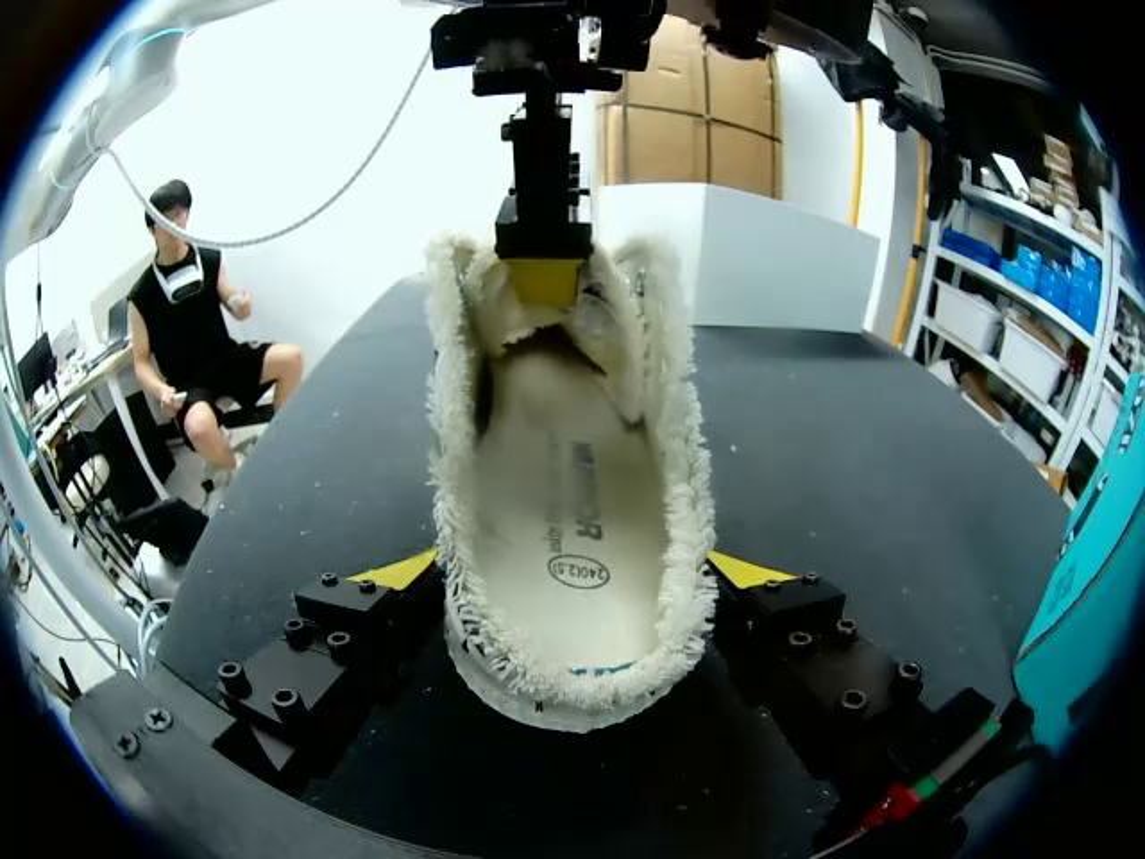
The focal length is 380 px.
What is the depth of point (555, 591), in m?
0.092
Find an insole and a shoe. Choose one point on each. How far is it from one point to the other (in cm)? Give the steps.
Insole: at (569, 518), depth: about 11.5 cm
Shoe: at (569, 469), depth: about 13.2 cm
Difference in the image plane: about 1.3 cm
Depth difference = 13.2 - 11.5 = 1.7 cm
Distance = sqrt(difference in the image plane^2 + depth difference^2) = sqrt(1.3^2 + 1.7^2) = 2.1 cm
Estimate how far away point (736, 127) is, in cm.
108.9
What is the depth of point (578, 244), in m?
0.122
